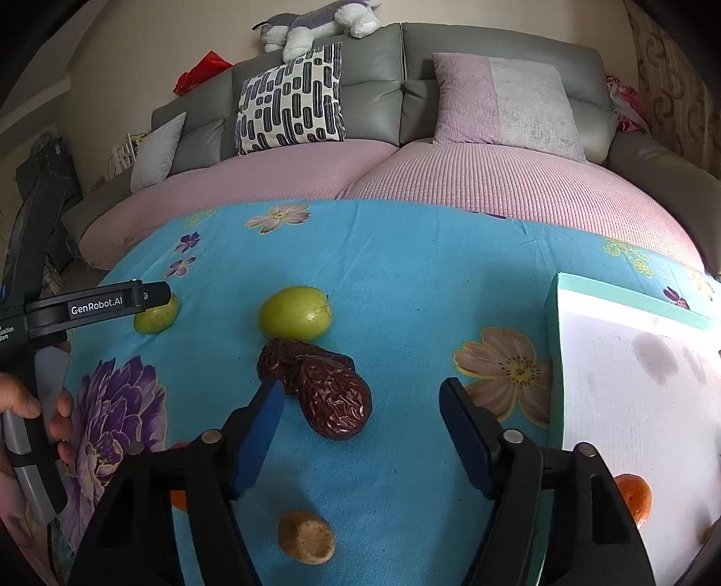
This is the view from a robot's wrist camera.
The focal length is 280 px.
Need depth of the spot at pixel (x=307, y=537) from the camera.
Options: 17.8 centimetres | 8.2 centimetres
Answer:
8.2 centimetres
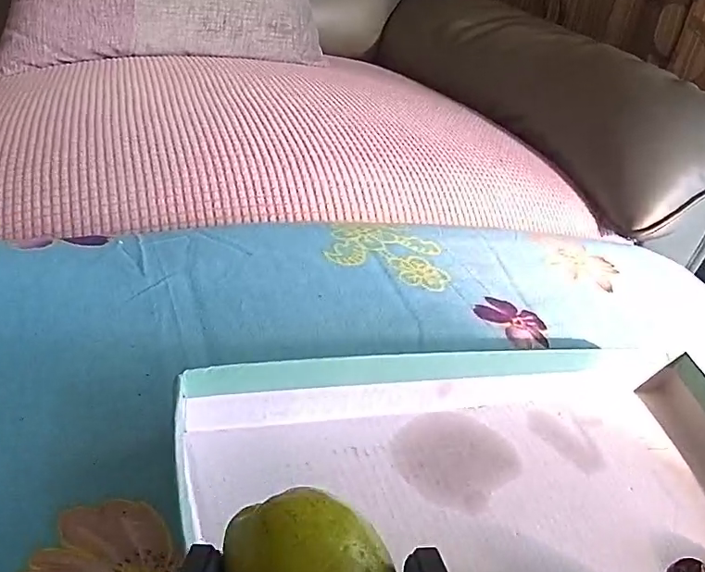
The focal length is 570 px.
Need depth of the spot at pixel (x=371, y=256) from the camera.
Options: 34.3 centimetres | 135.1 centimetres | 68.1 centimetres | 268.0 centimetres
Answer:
34.3 centimetres
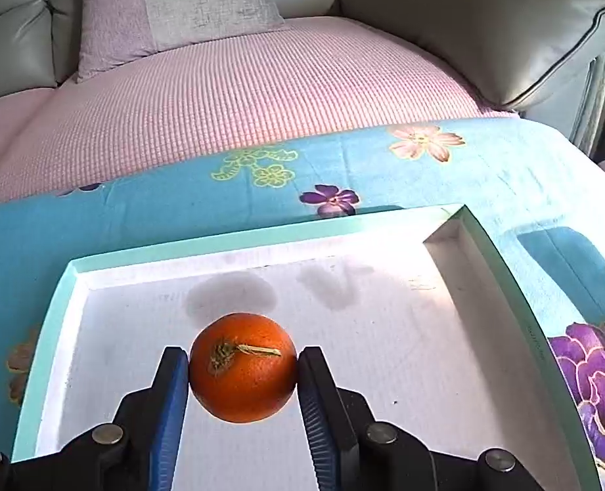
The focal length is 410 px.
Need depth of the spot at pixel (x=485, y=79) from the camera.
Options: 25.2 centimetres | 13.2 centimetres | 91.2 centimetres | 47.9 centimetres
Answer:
47.9 centimetres
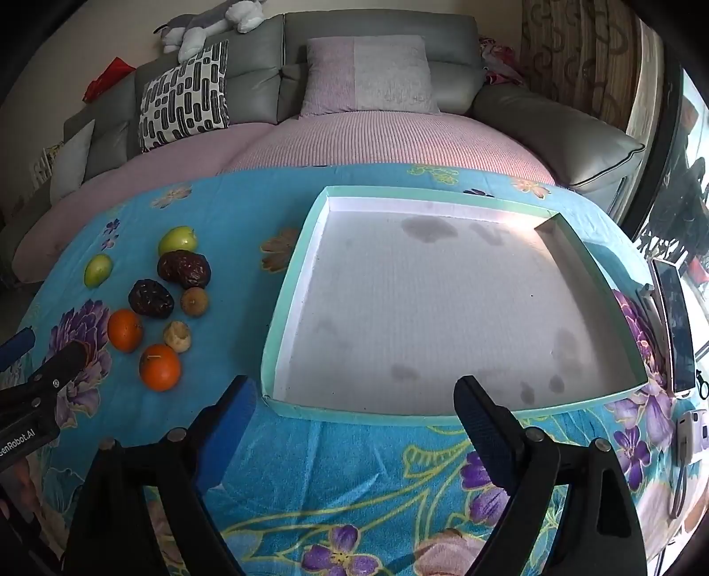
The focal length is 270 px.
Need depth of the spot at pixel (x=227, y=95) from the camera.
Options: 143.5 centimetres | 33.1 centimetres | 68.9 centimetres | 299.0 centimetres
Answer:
68.9 centimetres
